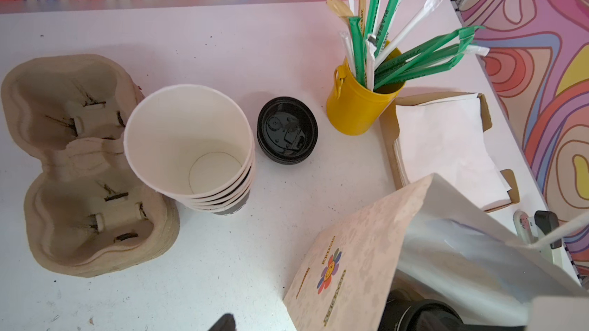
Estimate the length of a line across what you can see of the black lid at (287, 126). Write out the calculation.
Real size ≈ 9.5 cm
Edges: (287, 97), (287, 164)
Size in pixels = 164 - 97 = 67 px
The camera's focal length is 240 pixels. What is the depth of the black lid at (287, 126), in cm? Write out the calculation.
Distance from the camera = focal length * real size / size in pixels = 240 * 9.5 / 67 = 34.0 cm
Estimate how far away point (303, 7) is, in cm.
46.6
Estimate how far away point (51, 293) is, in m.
0.27
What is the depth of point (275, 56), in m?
0.42
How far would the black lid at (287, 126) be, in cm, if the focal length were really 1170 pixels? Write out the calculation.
Distance from the camera = focal length * real size / size in pixels = 1170 * 9.5 / 67 = 165.9 cm
